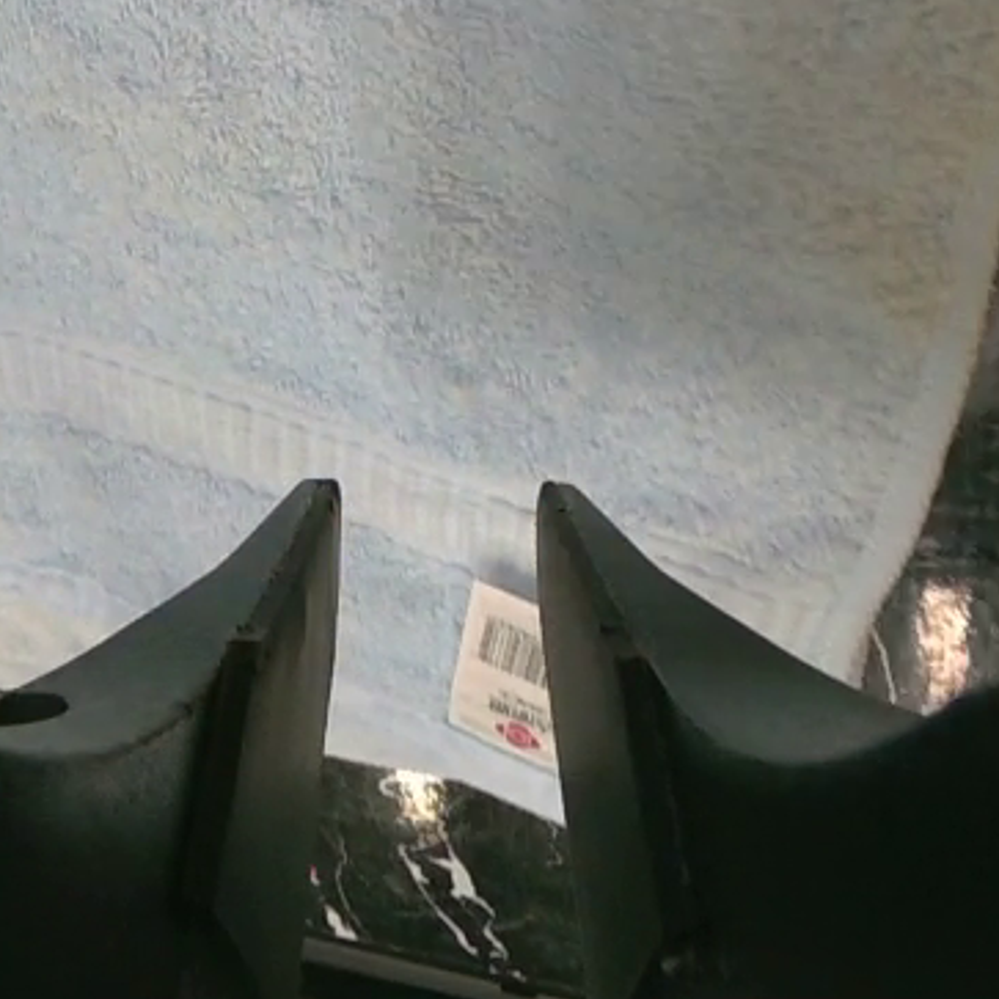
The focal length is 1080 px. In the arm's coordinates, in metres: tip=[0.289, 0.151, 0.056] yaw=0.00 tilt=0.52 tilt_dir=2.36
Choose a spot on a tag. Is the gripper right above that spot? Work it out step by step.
Tag: pixel (502, 675)
Going straight down, the gripper lands at: (539, 359)
Gap right in the picture ≈ -0.006 m
Gap up in the picture ≈ -0.080 m
Picture right, in the arm's axes = (cos(yaw), sin(yaw)) = (cos(0.00), sin(0.00)) = (1.000, 0.000)
Picture up, in the arm's axes = (-sin(yaw), cos(yaw)) = (0.000, 1.000)
Move = gap right × picture right + gap up × picture up = -0.006 × (1.000, 0.000) + (-0.080) × (0.000, 1.000) = (-0.006, -0.080) m
Target = tip + move = (0.289, 0.151) + (-0.006, -0.080) = (0.283, 0.071) m
Distance to move = √((-0.006)² + (-0.080)²) = 0.080 m
Lined up (within 0.02 m)? 0.080 ≥ 0.02, so no
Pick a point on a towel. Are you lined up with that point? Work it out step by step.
Towel: pixel (383, 56)
Going straight down, the gripper lands at: (539, 359)
Gap right in the picture ≈ -0.026 m
Gap up in the picture ≈ 0.050 m
Picture right, in the arm's axes = (cos(yaw), sin(yaw)) = (cos(0.00), sin(0.00)) = (1.000, 0.000)
Picture up, in the arm's axes = (-sin(yaw), cos(yaw)) = (0.000, 1.000)
Move = gap right × picture right + gap up × picture up = -0.026 × (1.000, 0.000) + 0.050 × (0.000, 1.000) = (-0.026, 0.050) m
Target = tip + move = (0.289, 0.151) + (-0.026, 0.050) = (0.263, 0.201) m
Distance to move = √((-0.026)² + 0.050²) = 0.056 m
Lined up (within 0.02 m)? 0.056 ≥ 0.02, so no
